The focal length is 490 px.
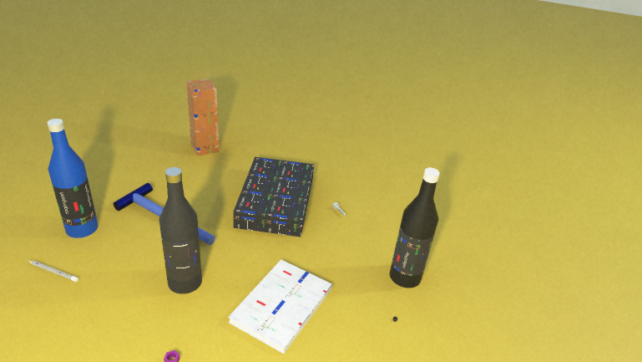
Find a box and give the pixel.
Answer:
[275,197]

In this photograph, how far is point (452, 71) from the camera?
2251 millimetres

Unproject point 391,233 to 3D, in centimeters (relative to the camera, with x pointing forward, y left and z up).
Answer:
(130.4, -18.4, -13.8)

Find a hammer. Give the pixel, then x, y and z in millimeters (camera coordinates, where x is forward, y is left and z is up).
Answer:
(153, 207), at (1272, 436, -69)

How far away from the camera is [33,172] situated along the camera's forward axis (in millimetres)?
1386

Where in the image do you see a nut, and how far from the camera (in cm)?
(171, 355), 95.0 cm

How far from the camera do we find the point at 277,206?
1270 mm

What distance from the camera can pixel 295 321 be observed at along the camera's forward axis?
1.026 m

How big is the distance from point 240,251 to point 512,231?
28.77 inches

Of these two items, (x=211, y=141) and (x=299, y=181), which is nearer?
(x=299, y=181)

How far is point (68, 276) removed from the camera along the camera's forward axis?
108.0 cm

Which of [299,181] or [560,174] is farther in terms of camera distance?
[560,174]

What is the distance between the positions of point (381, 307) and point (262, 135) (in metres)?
0.781

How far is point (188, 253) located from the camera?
40.13 inches

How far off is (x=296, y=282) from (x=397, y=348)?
25.7 centimetres

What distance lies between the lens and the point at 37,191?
1322mm

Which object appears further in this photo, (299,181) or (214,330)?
(299,181)

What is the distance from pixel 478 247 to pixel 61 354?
3.226 ft

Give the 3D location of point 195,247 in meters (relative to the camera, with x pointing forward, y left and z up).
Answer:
(1.031, 0.263, -0.140)

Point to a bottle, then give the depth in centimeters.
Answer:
(416,234), 106.0 centimeters

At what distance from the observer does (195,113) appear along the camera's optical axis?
143.9cm
